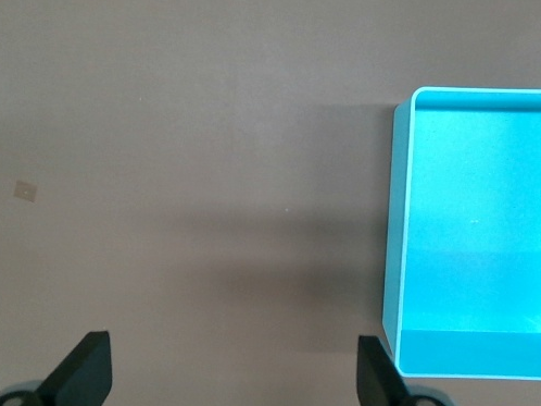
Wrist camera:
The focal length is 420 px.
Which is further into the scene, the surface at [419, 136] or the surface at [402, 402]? Farther: the surface at [419, 136]
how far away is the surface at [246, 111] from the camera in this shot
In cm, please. I'd estimate 53.8 cm.
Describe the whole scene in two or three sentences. An open, bright blue plastic container sits on a plain greyish-beige surface, partly cut off by the right edge of the view. Two black gripper fingers reach in from the bottom, and soft shadows fall across the surface to the left of the container. A small brownish square mark is visible near the left side.
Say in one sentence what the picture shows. The picture shows a bright blue open container on a plain greyish surface, with two dark gripper fingers at the bottom edge.
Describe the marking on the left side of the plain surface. It is a small, brownish, roughly square patch.
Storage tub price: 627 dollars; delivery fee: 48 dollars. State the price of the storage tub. 627 dollars
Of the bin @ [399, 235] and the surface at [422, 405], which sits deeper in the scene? The bin @ [399, 235] is deeper.
